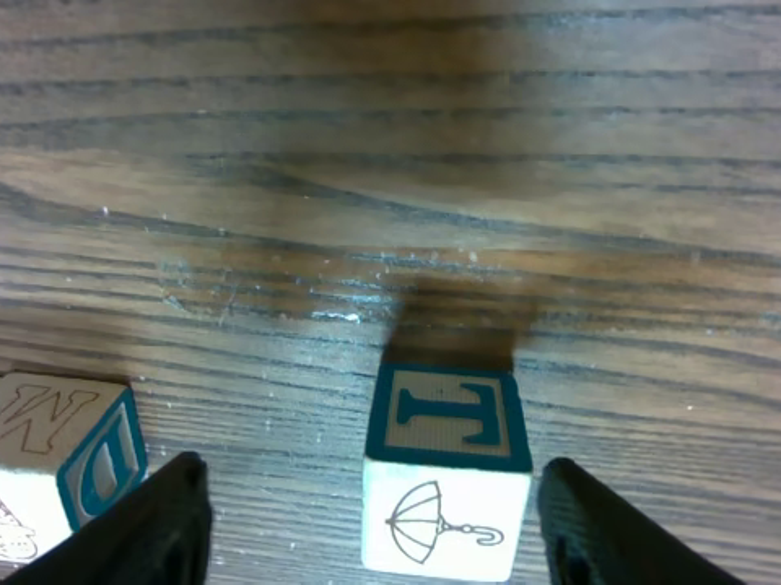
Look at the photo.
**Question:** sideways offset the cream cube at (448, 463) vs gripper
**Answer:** right: 1.1 centimeters

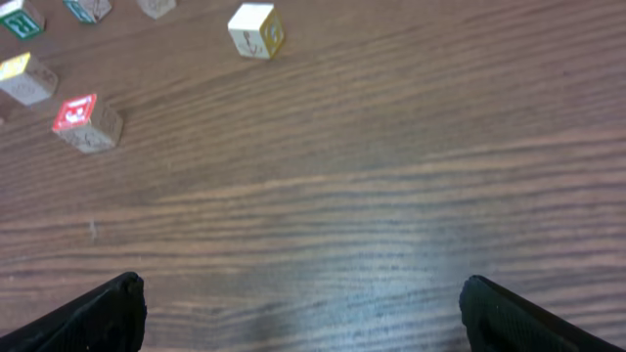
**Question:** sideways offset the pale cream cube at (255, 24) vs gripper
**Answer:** left: 4.2 centimeters

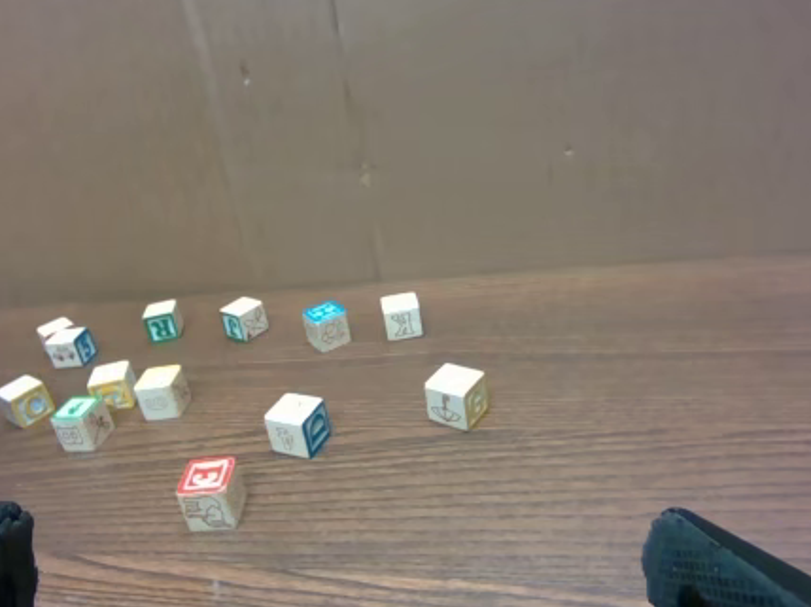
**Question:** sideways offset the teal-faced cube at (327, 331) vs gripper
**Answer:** left: 2.5 centimeters

